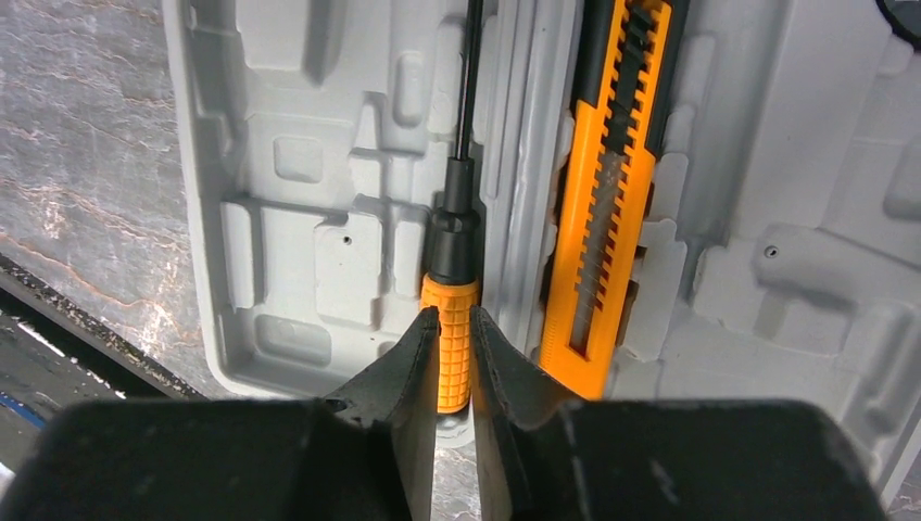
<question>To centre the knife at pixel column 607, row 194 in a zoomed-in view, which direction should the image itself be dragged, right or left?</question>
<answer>Left.</answer>
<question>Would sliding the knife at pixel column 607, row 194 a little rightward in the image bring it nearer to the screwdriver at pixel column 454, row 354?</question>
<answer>No.</answer>
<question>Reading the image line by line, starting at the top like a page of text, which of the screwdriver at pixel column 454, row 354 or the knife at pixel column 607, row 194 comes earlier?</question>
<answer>The knife.</answer>
